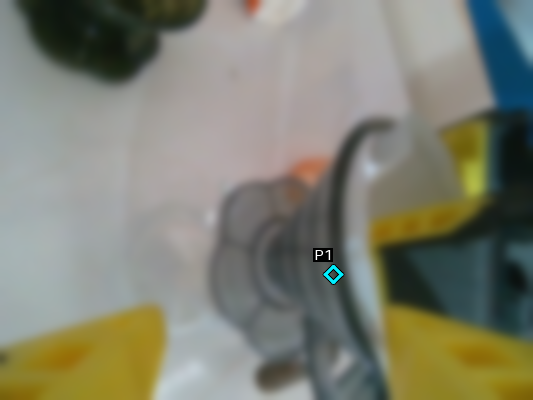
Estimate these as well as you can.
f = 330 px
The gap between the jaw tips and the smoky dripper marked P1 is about 0.02 metres.
